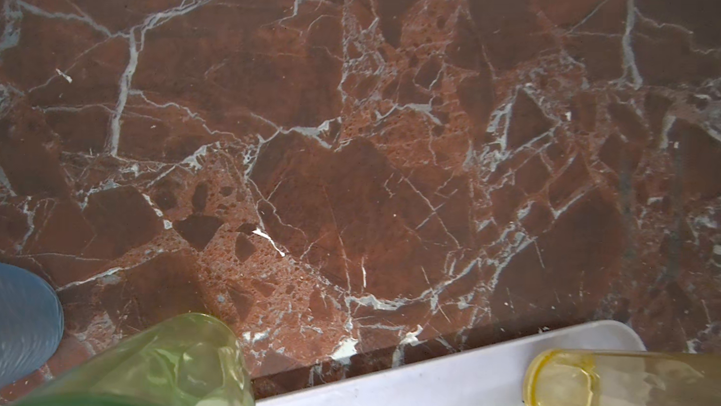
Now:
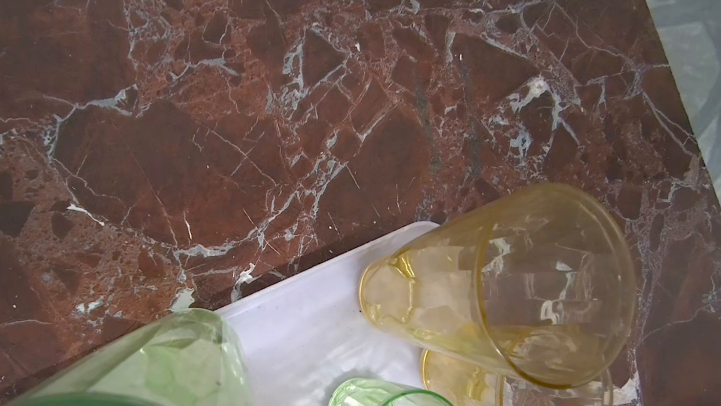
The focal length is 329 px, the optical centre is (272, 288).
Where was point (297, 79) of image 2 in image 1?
[500, 139]
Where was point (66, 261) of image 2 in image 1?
[242, 285]
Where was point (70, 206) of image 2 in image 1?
[256, 231]
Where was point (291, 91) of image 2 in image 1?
[491, 151]
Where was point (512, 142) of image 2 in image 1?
[717, 248]
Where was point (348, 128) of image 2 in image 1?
[543, 201]
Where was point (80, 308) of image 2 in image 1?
[246, 336]
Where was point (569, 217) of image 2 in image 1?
out of view
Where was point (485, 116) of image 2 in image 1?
[692, 214]
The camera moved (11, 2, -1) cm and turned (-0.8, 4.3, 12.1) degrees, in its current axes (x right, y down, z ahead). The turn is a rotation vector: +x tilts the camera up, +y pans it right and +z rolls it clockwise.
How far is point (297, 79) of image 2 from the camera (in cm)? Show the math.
Match in image 1: (500, 139)
Lens distortion: small, but non-square pixels can throw off triangulation
Estimated depth ≈ 27.5 cm
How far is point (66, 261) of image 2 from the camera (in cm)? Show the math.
Match in image 1: (242, 285)
Lens distortion: small
Corrected for the turn = (242, 285) rotated by (0.8, -4.3, -12.1) degrees = (217, 289)
Disparity in x = 217 − 66 = 151 px
Pixels from centre = 217 − 272 = -55 px
Depth = (focal length × move right − pixels from centre × move ahead) / disparity = (329 × 11 − (-55) × (-1)) / 151 = (3619 − 55) / 151 = 3564 / 151 = 23.6 cm
